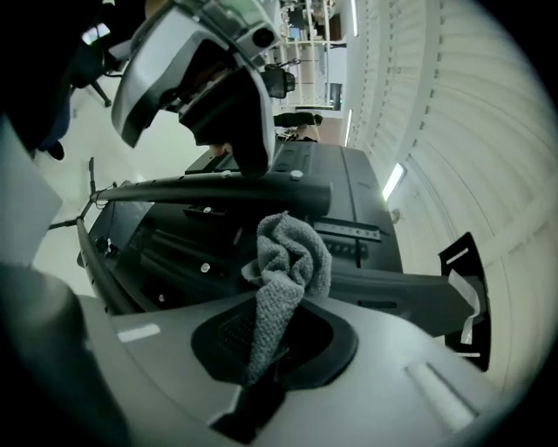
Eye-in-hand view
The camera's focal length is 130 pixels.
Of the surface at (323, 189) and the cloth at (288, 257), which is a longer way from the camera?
The surface at (323, 189).
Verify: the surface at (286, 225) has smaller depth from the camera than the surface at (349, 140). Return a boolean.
True
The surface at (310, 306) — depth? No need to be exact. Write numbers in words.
Seventy-one millimetres.
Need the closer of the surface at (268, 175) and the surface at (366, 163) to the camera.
The surface at (268, 175).
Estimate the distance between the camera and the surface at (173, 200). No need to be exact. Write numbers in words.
One hundred seventy millimetres.
